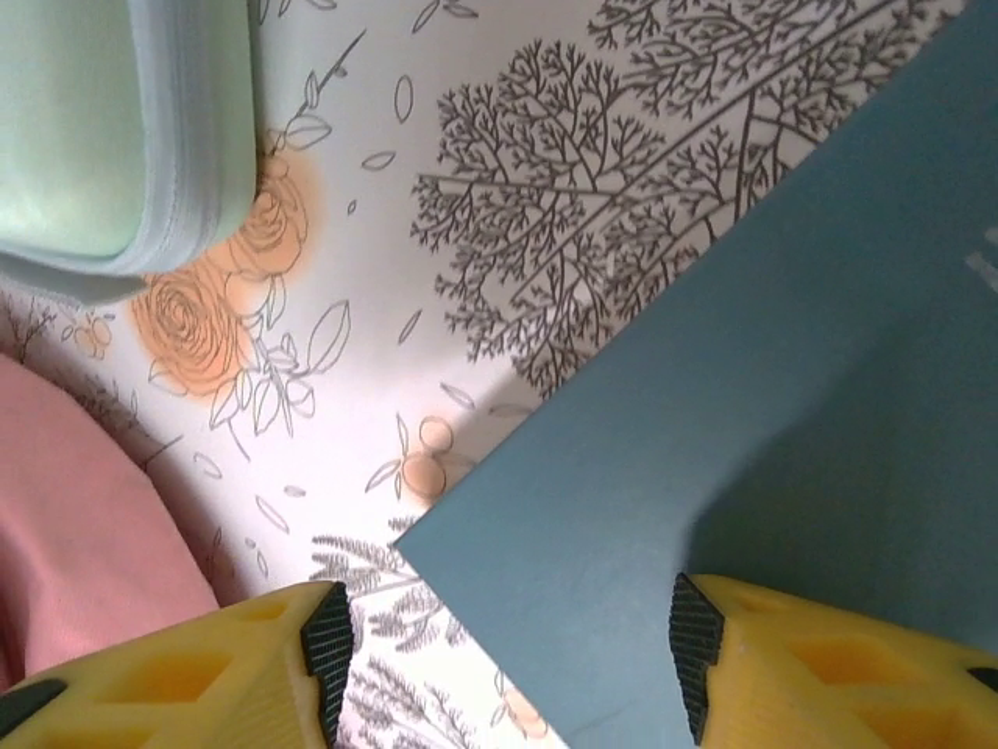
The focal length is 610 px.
If I exchange the positions of the mint pouch seen at 109,125 and the blue book seen at 749,453, which way does the mint pouch seen at 109,125 travel in this photo, right or left?
Options: right | left
Answer:
right
When the mint pouch seen at 109,125 and the blue book seen at 749,453 are slid together sideways, which edge of the blue book seen at 749,453 makes contact, right or left?
Options: left | right
Answer:
left
